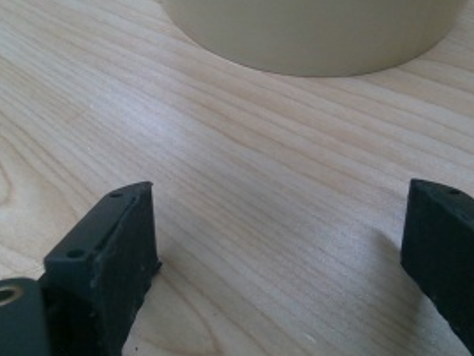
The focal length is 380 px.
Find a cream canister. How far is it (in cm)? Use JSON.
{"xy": [316, 11], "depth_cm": 11.7}
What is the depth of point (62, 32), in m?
0.151
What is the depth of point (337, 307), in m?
0.099
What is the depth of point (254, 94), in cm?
13.6
